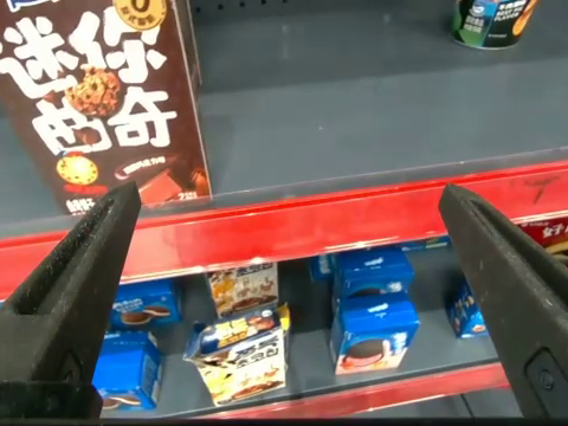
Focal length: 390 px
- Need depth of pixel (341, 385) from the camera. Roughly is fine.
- Around 55 centimeters.
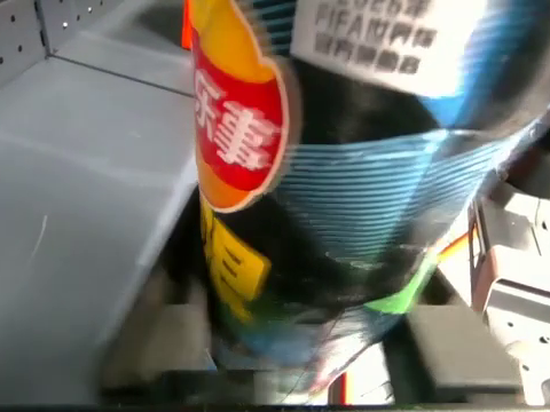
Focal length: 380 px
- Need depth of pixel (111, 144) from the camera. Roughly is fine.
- Around 27 centimeters.
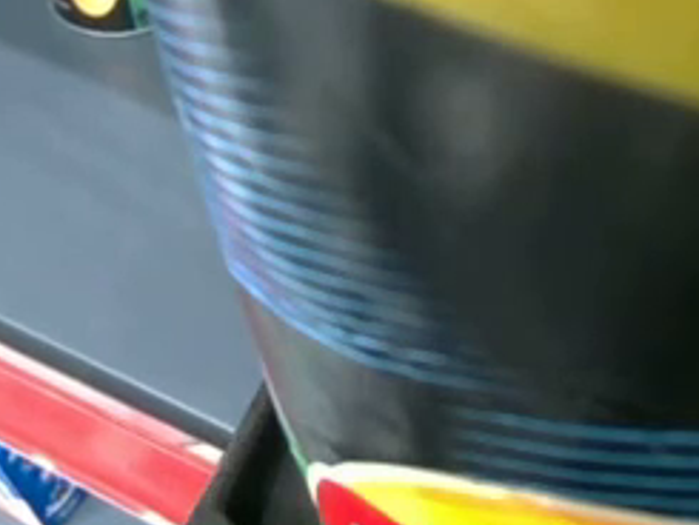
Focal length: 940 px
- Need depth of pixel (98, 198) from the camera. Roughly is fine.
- Around 42 centimeters.
